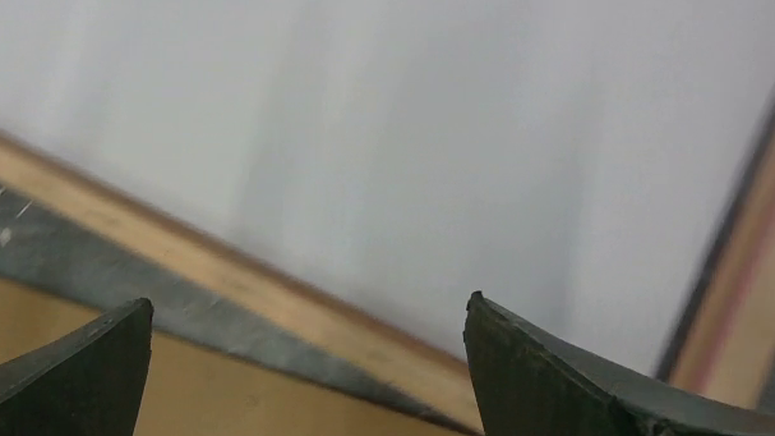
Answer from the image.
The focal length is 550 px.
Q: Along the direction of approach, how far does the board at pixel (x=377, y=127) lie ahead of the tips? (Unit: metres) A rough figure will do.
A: 0.12 metres
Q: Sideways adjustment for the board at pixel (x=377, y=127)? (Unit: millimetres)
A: 31 millimetres right
